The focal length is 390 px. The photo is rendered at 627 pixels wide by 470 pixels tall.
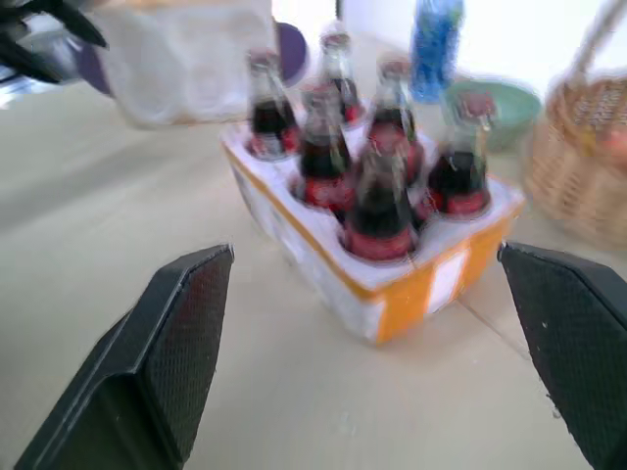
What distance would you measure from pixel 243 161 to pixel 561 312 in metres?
0.328

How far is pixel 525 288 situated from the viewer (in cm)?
8.9

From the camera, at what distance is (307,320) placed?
0.357 metres

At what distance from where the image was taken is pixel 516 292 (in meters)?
0.094

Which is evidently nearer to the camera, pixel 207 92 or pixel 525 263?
pixel 525 263

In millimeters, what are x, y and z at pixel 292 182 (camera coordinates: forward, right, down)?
(350, -15, -47)

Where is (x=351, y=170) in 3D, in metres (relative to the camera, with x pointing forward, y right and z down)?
(0.326, 0.035, -0.054)

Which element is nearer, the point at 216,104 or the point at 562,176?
the point at 562,176

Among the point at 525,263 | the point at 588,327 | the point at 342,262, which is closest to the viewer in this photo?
the point at 588,327

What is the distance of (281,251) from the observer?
0.399 metres

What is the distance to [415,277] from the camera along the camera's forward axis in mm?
276

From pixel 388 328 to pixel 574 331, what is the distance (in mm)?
243

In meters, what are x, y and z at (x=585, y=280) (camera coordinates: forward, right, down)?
(0.070, 0.050, 0.008)

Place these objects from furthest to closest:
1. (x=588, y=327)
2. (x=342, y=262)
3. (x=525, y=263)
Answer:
1. (x=342, y=262)
2. (x=525, y=263)
3. (x=588, y=327)

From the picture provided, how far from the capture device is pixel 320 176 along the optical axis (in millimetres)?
317

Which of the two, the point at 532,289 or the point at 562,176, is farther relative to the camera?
the point at 562,176

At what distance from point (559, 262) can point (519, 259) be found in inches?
0.57

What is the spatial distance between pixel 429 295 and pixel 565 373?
0.790 feet

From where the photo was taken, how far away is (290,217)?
32.4cm

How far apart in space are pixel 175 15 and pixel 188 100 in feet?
0.382

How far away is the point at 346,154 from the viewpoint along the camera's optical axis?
12.57 inches

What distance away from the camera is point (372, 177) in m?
0.252

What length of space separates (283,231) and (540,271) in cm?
28.6
